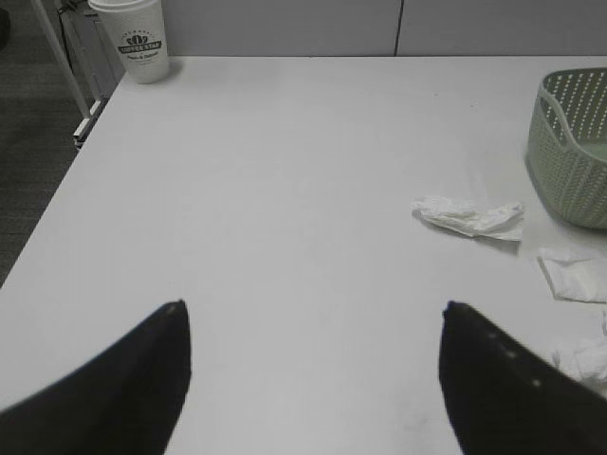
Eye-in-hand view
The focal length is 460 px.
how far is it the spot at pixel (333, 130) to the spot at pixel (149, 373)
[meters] roughly 0.496m
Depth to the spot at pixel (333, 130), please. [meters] roughly 0.567m
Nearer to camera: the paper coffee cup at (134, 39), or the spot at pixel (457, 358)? the spot at pixel (457, 358)
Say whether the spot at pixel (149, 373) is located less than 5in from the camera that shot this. yes
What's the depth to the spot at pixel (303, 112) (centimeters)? roughly 59.3cm
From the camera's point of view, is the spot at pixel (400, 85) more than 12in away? yes
